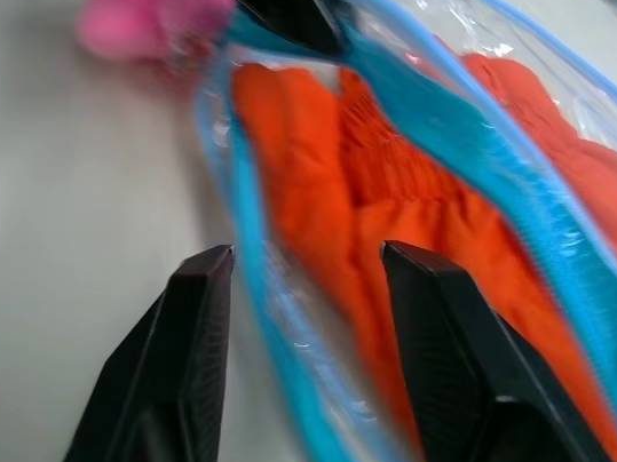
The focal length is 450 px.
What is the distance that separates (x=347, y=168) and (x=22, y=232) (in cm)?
11.4

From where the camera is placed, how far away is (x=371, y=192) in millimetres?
159

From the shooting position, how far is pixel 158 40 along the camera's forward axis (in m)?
0.183

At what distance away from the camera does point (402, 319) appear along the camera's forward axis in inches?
3.50

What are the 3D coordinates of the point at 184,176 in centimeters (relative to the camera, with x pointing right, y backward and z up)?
(-4.9, -17.7, 2.2)

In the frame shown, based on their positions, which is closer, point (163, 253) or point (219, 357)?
point (219, 357)

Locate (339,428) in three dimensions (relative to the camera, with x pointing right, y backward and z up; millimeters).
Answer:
(9, -131, -57)

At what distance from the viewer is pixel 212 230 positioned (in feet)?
0.540

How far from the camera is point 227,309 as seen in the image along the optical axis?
0.297 feet

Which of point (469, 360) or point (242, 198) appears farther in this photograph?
point (242, 198)

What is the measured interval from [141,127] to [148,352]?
0.146m

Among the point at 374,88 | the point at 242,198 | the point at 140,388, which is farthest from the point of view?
the point at 242,198

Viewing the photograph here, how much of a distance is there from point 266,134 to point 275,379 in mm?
85

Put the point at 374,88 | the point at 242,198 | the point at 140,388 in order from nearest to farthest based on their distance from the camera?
the point at 140,388, the point at 374,88, the point at 242,198

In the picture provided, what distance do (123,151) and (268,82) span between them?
2.55 inches

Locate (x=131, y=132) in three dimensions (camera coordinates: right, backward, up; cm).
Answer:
(-7.4, -18.4, 4.1)

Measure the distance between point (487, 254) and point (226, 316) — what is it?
0.308 feet

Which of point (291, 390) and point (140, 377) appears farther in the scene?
point (291, 390)

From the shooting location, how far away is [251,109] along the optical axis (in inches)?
6.66

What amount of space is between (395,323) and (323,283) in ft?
0.170

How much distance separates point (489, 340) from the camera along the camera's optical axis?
65 millimetres

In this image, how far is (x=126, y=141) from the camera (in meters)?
0.182

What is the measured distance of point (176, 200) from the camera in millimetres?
170
